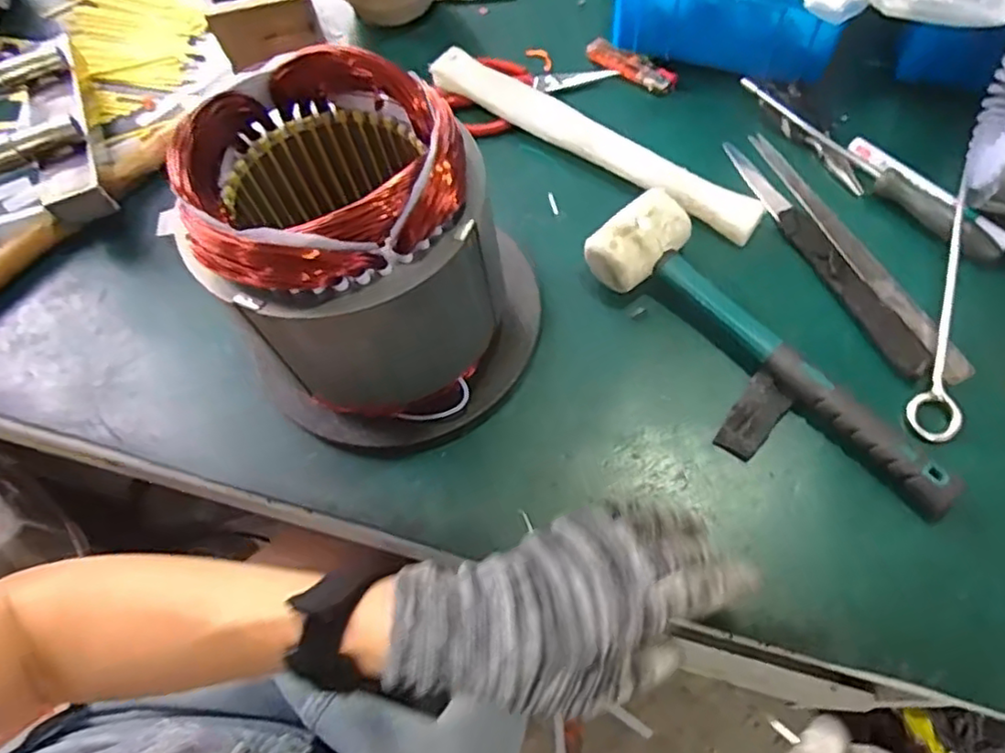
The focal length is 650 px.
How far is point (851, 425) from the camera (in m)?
0.413
